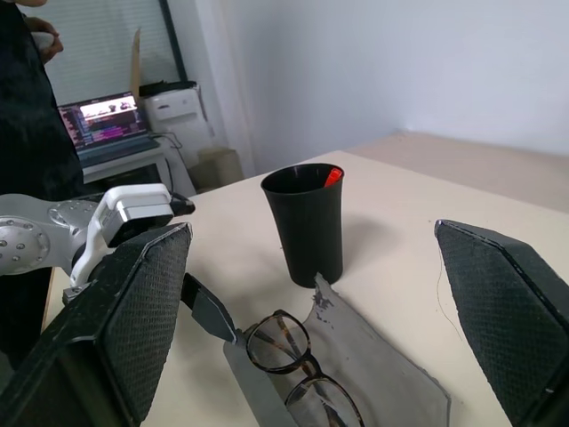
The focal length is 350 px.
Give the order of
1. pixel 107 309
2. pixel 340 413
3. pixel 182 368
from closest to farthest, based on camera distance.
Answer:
pixel 107 309, pixel 340 413, pixel 182 368

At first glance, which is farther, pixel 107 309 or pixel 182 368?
pixel 182 368

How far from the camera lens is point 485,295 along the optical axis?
0.077 m

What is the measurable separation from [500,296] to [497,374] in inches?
0.67

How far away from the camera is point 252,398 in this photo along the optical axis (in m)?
0.252

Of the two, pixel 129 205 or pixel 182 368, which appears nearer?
pixel 129 205

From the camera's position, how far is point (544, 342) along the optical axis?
61 mm

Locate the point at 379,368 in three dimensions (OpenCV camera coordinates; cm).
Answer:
(7.0, 11.1, 25.2)

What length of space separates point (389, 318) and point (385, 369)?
0.062 meters

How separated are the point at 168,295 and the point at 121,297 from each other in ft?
0.070

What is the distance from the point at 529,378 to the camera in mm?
65

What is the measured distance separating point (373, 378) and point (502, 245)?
208mm

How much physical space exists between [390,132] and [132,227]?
2.528 feet

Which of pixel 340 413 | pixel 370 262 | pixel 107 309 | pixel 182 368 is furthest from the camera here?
pixel 370 262

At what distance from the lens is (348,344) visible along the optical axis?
279 millimetres

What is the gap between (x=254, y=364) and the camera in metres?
0.245

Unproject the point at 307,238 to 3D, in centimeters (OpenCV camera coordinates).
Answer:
(2.5, 2.4, 33.7)

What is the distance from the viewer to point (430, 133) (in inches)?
30.67

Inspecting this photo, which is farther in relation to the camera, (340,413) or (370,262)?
(370,262)

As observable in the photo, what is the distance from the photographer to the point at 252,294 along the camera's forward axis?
373 mm

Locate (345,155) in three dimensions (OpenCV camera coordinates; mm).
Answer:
(138, -128, 759)

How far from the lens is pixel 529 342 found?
0.211 ft

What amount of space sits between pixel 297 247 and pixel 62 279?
0.367 metres
